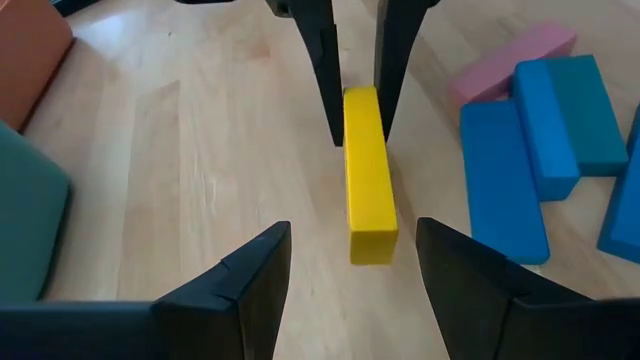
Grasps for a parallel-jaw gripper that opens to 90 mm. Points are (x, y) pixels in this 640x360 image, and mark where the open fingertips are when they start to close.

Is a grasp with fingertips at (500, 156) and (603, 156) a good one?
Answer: Yes

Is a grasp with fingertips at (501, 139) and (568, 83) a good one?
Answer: No

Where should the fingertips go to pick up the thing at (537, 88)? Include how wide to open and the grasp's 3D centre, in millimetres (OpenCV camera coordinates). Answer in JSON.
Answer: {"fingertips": [[496, 119], [584, 114]], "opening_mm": 39, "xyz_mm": [111, -34, 165]}

